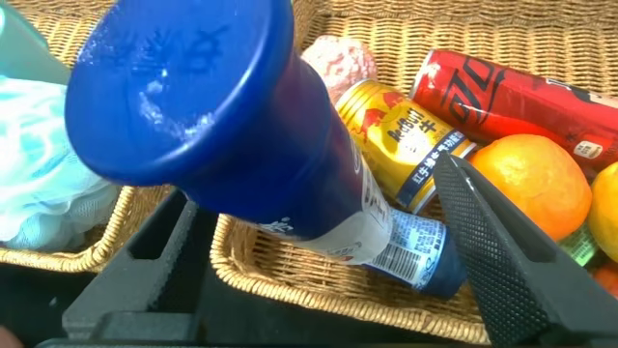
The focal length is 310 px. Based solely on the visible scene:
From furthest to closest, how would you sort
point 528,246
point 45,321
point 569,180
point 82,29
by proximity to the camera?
point 82,29
point 45,321
point 569,180
point 528,246

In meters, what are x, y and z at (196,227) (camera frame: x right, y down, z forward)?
(-0.034, 0.015, 0.097)

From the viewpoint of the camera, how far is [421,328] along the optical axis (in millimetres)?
170

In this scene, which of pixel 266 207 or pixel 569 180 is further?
pixel 569 180

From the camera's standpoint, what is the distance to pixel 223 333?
23.9 cm

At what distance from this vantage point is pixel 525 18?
0.995ft

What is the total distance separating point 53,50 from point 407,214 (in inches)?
17.26

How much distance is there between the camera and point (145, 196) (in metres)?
0.24

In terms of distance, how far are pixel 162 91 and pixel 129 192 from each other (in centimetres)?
18.5

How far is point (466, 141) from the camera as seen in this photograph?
0.20 m

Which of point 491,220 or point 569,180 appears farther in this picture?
point 569,180

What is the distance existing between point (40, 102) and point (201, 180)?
0.767 ft

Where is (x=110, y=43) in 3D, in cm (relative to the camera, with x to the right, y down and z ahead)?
(-4.5, -3.1, 7.2)

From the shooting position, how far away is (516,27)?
1.015 feet

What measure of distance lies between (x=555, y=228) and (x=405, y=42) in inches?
8.70

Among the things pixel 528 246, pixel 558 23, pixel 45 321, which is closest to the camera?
pixel 528 246

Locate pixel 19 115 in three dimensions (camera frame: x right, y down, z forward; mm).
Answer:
(-192, -41, 208)

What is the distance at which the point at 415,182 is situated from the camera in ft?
0.66

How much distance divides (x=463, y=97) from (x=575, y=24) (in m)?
0.18

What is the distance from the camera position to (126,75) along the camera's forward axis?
0.219 ft

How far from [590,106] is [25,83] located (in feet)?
1.33

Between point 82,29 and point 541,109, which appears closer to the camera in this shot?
point 541,109

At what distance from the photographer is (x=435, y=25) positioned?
1.046 ft
